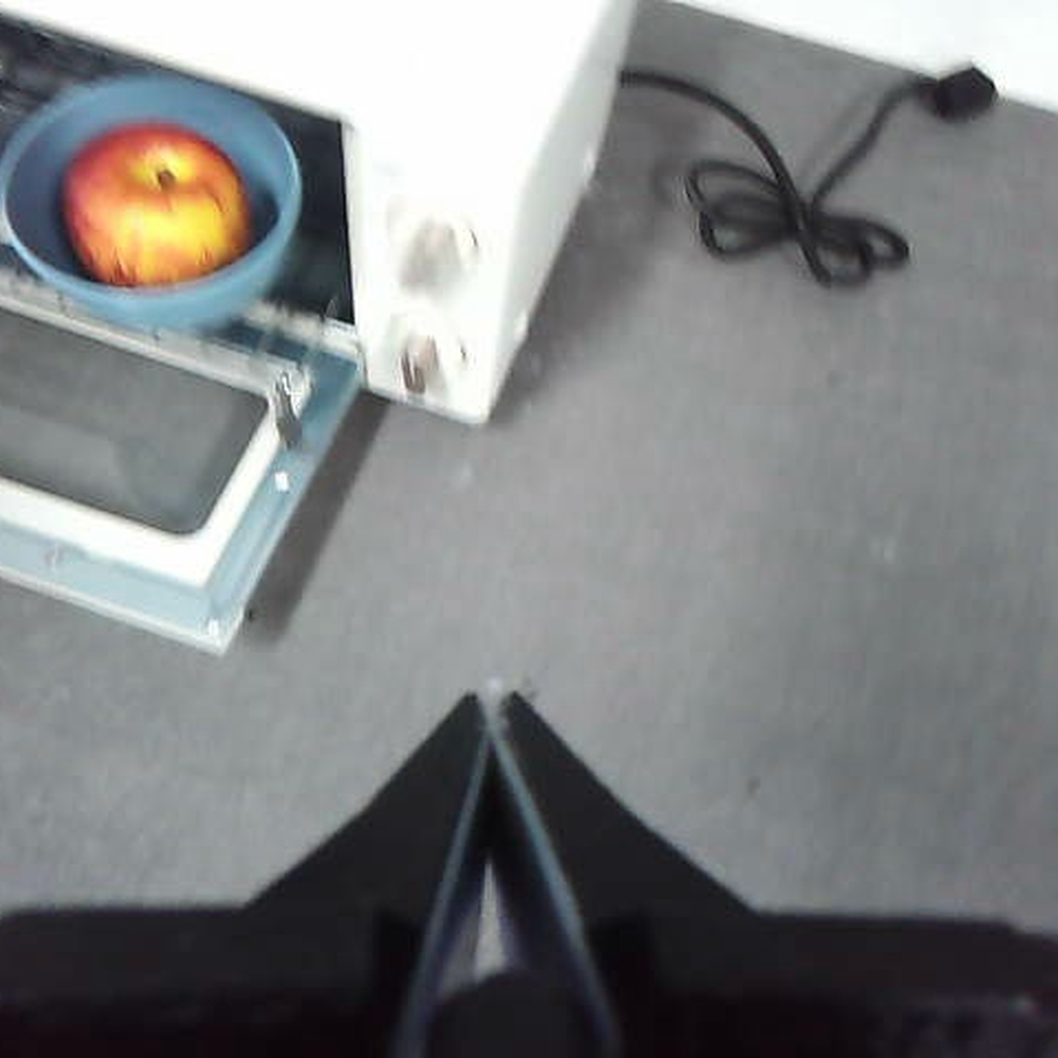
Which object, the apple or the blue bowl at (40, 153), has the smaller real-world dimensions? the apple
Which way sideways should the apple move so that it sits halfway across the photo horizontally? right
Which horizontal direction should the blue bowl at (40, 153) be moved so that it is in the centre of the image, not off to one side? right
